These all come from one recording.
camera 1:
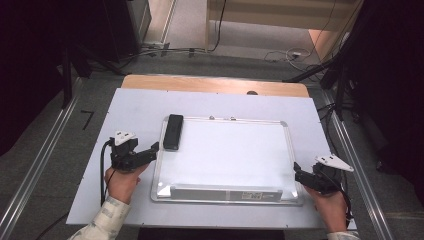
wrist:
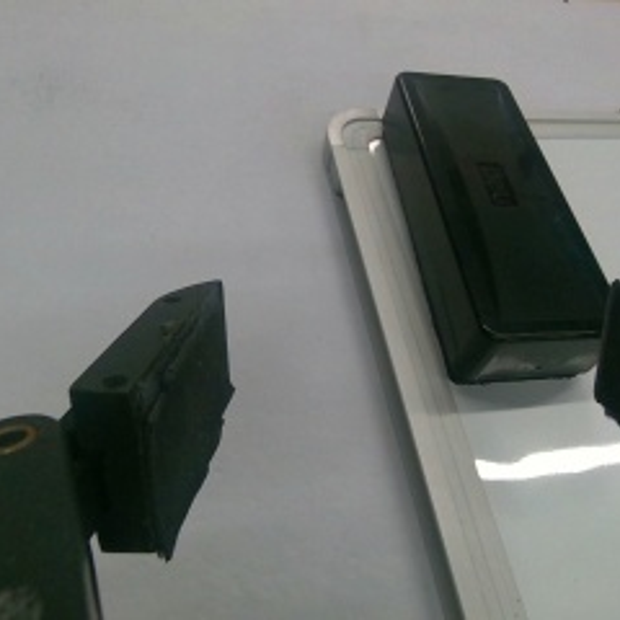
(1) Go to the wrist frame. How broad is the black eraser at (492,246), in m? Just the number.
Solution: 0.053
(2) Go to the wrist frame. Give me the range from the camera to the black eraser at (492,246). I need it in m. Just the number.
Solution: 0.174
